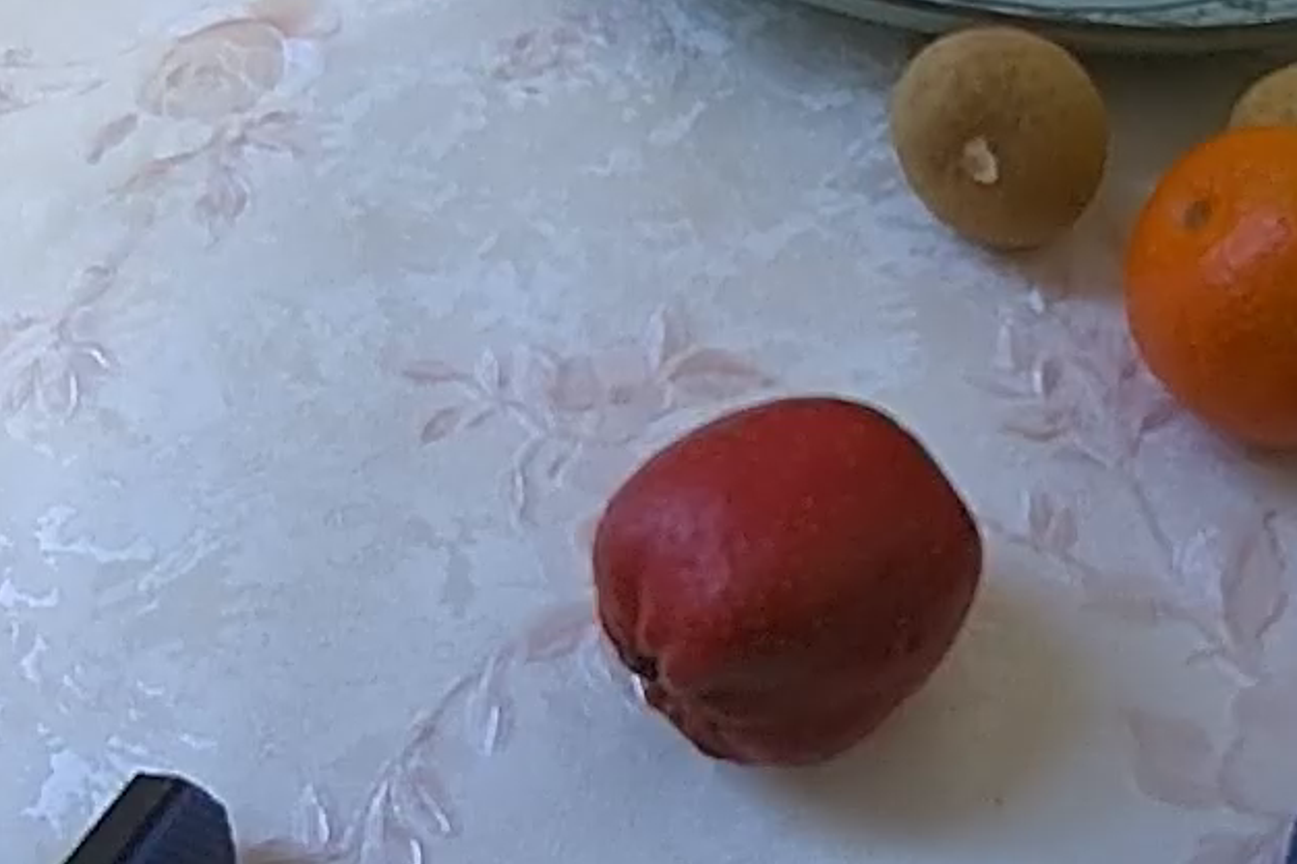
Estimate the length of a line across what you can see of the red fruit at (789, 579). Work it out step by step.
True size ≈ 2.9 cm
Opposite edges: (686, 436), (889, 716)
Apparent size = √((889 - 686)² + (716 - 436)²) = 346 px
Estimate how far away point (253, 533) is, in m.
0.134
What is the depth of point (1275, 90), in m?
0.145
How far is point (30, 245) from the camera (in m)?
0.161
